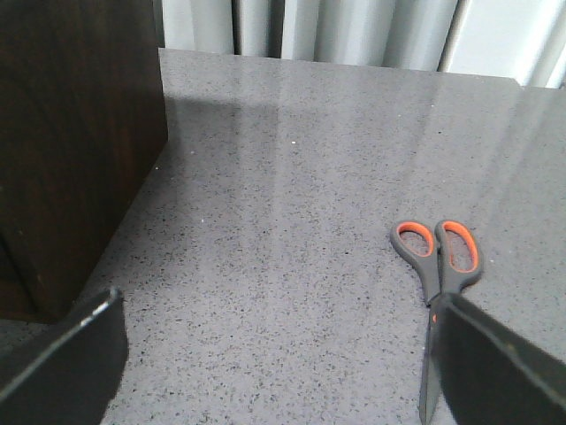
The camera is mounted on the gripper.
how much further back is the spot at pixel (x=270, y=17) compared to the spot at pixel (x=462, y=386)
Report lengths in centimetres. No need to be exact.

That's about 57 cm.

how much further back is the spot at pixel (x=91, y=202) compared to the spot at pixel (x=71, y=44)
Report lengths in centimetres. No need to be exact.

That's about 5 cm.

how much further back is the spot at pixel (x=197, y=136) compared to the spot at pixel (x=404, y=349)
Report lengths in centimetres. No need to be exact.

That's about 19 cm.

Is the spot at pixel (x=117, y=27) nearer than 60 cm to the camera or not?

yes

